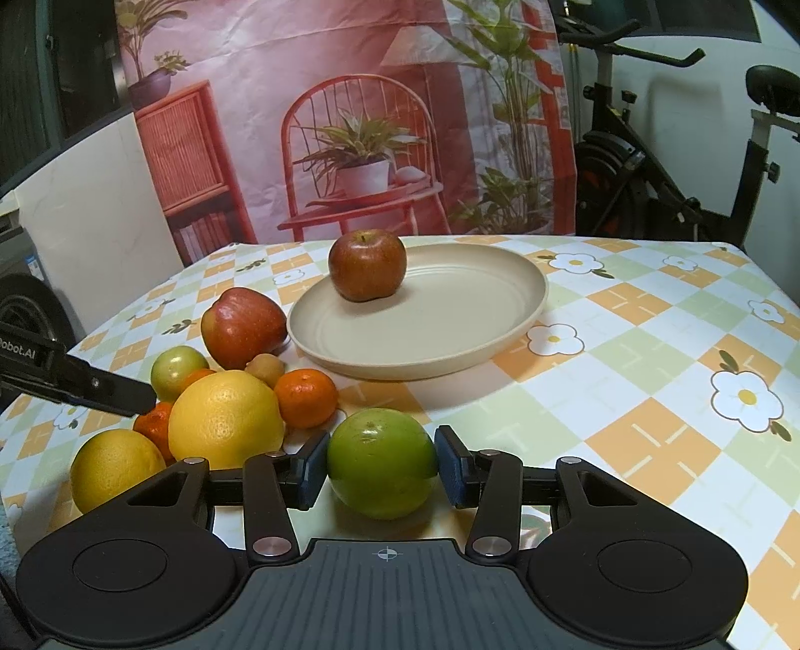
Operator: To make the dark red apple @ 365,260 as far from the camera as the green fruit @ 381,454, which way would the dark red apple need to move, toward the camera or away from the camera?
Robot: Toward the camera
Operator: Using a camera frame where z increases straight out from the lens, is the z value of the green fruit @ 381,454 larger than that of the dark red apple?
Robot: No
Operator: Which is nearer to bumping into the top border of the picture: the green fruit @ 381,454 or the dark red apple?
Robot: The dark red apple
